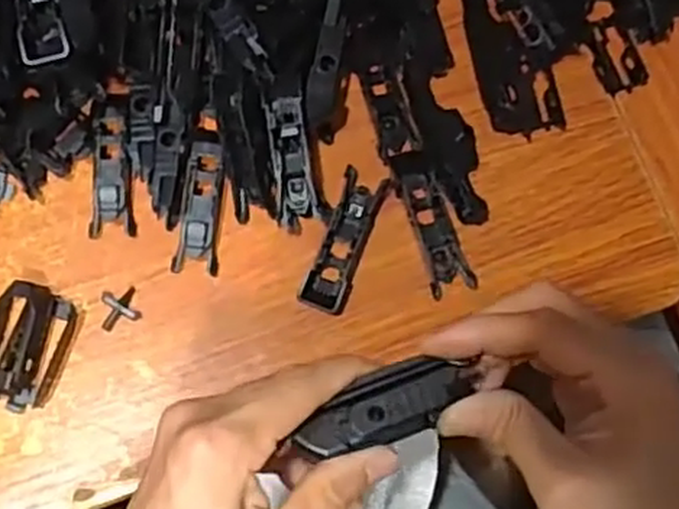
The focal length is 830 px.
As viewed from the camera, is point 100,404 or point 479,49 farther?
point 479,49

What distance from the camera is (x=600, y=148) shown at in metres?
0.40

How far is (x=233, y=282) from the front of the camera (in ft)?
1.24

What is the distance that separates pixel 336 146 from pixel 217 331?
105mm

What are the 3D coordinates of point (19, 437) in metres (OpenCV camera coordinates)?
(-0.139, 0.079, 0.355)

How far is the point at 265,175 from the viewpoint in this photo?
1.225 feet

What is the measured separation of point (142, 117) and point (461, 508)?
0.30m

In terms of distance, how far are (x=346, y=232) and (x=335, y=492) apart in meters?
0.14

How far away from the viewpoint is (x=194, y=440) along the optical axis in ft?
0.84

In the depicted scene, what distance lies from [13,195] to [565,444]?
10.36 inches

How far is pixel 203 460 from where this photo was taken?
0.835 feet

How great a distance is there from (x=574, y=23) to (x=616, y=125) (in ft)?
0.17

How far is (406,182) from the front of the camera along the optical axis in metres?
0.39

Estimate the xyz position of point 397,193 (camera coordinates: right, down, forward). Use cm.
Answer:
(2.7, -2.9, 39.1)

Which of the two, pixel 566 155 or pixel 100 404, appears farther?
pixel 566 155

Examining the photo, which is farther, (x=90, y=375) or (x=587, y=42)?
(x=587, y=42)

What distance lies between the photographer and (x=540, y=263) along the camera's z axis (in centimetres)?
39.0

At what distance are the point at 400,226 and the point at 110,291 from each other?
136 millimetres

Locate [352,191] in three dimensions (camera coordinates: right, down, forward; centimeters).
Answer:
(0.6, -2.9, 38.6)

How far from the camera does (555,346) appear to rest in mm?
283

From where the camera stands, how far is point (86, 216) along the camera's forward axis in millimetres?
382
